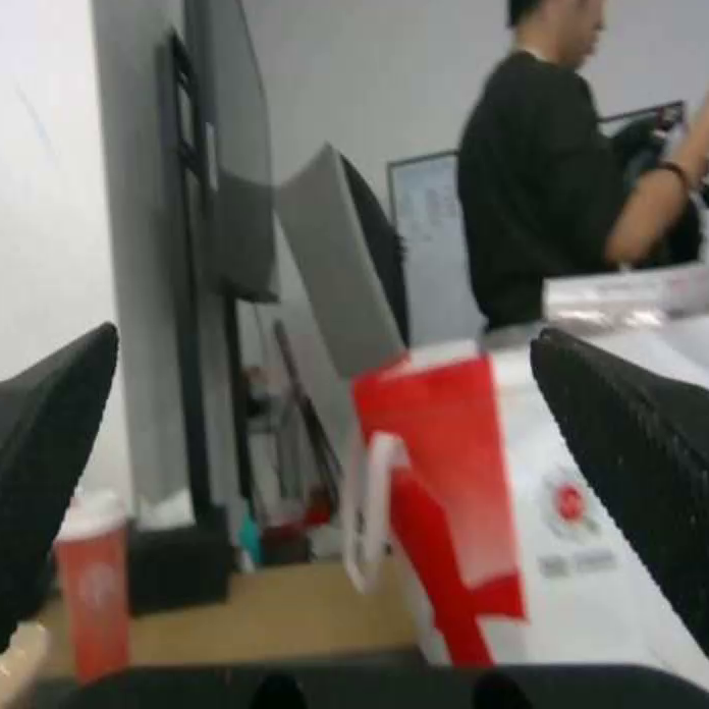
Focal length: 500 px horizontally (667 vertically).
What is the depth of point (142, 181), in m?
1.05
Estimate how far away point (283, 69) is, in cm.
317.1
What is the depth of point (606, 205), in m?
0.95
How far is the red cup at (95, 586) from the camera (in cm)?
55.5
